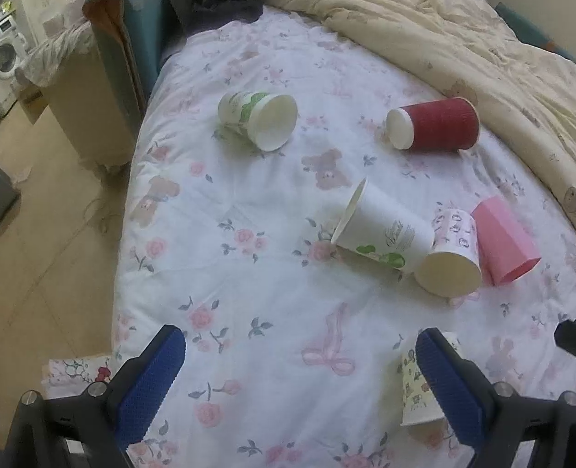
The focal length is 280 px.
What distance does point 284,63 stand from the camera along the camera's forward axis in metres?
0.442

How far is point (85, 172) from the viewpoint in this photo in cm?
91.6

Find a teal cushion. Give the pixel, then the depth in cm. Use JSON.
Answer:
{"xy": [128, 47], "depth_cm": 30.7}

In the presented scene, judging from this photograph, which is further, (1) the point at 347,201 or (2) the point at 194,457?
(1) the point at 347,201

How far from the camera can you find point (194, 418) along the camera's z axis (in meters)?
0.177

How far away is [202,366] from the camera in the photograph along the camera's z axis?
0.206m

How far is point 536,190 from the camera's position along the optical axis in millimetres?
344

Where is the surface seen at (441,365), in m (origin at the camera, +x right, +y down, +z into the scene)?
(0.055, 0.047, 0.083)

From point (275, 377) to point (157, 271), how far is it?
0.139 m

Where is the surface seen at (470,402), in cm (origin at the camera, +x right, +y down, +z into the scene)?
(5.4, 4.9, 5.9)

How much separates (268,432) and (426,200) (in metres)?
0.311

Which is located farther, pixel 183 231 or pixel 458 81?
pixel 458 81

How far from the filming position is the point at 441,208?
0.320 m

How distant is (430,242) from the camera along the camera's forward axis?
0.765 feet

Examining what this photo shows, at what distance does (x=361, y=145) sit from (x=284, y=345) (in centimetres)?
27.2

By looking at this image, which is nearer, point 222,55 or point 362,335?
point 362,335

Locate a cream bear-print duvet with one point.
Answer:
[504,70]

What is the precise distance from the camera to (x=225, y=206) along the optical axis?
293 millimetres

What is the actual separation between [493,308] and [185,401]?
1.091ft
